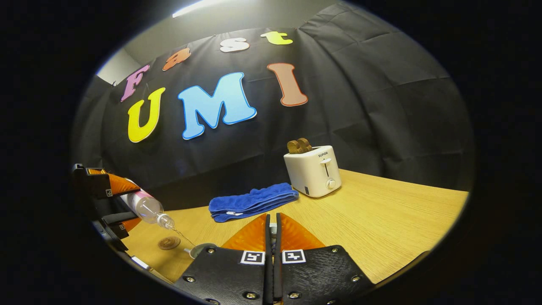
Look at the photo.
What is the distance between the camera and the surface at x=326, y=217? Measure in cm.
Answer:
I'd say 28.4 cm.
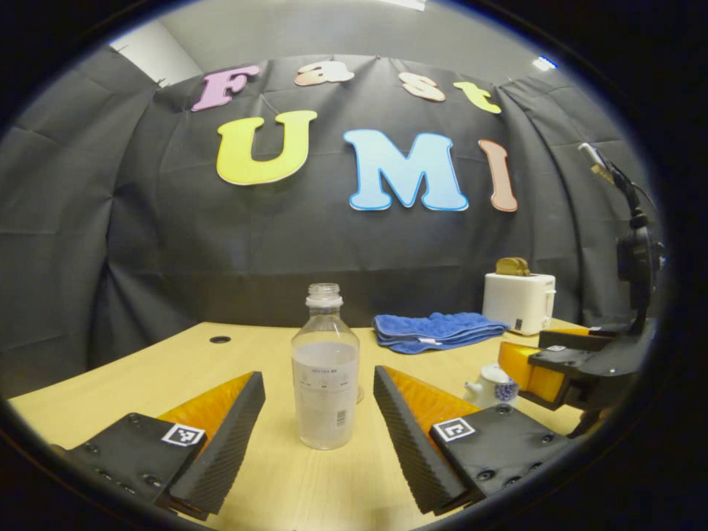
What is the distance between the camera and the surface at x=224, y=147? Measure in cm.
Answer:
I'd say 59.9 cm.
